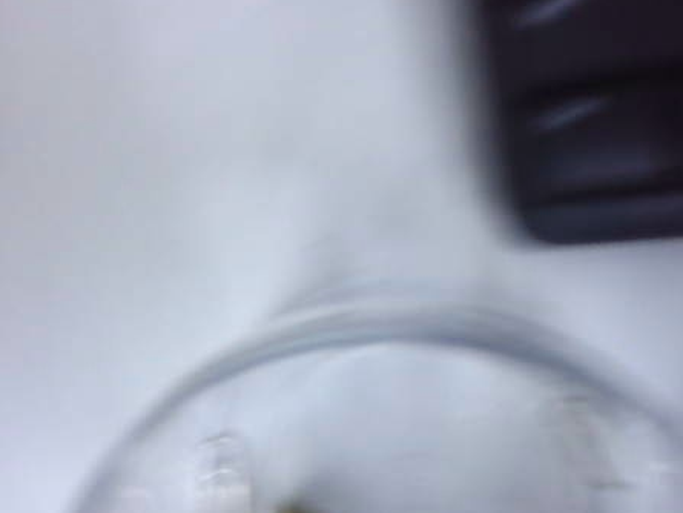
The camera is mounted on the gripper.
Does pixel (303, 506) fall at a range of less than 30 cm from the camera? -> yes
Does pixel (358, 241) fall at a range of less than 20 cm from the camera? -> yes
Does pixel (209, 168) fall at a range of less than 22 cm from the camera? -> yes
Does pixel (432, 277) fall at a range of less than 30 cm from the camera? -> yes
